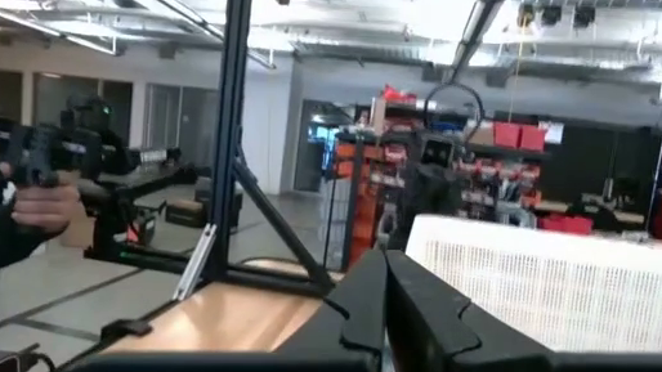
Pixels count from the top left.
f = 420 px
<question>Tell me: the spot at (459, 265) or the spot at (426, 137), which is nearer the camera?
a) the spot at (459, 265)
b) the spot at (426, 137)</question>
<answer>a)</answer>
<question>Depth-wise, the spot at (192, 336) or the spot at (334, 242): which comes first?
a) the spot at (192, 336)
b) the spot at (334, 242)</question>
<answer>a)</answer>
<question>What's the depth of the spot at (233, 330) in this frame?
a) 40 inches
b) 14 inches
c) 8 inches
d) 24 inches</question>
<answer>d)</answer>
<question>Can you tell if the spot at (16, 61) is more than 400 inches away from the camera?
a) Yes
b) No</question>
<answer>b)</answer>
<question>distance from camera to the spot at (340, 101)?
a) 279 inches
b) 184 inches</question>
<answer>b)</answer>
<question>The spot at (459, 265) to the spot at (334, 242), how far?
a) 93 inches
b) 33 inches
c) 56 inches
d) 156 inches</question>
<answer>a)</answer>
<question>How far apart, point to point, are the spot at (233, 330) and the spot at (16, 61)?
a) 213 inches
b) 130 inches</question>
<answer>a)</answer>
